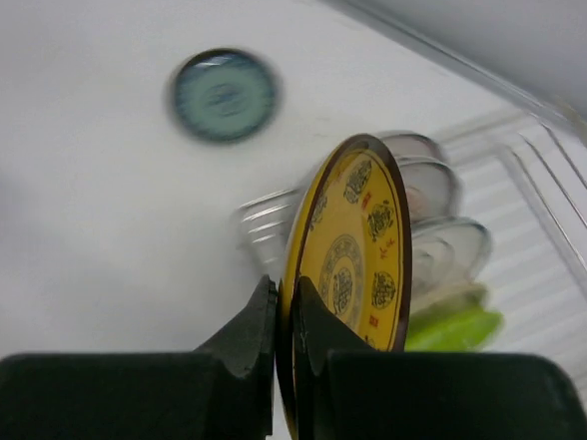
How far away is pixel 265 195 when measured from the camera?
1.602 ft

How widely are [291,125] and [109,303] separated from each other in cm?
31.3

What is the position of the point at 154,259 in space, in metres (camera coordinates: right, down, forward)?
(-0.162, 0.047, 0.454)

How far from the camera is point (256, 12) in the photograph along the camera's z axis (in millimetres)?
592

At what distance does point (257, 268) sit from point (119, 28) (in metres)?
0.418

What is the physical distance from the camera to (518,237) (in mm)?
483

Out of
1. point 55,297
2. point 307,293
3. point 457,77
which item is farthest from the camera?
point 457,77

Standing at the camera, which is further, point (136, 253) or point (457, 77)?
point (457, 77)

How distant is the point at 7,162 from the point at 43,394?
1.900 ft

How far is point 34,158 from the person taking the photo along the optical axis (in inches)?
19.42

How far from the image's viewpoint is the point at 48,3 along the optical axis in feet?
1.919

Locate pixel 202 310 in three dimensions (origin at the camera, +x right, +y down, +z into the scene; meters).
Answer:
(-0.102, 0.102, 0.437)

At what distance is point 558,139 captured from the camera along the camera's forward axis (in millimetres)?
534

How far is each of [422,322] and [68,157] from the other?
0.461 m

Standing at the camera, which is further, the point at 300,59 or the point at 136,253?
the point at 300,59

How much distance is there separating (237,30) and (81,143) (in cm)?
27.4

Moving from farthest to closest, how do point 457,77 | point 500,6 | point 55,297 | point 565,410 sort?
point 457,77 → point 500,6 → point 55,297 → point 565,410

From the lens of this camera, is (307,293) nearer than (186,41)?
Yes

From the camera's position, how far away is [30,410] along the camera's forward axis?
0.101 ft

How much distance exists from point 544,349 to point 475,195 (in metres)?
0.194

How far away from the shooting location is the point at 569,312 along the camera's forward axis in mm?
453

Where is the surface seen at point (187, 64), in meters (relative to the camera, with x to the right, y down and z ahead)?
(-0.150, -0.220, 0.552)

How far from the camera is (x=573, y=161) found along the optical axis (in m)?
0.522
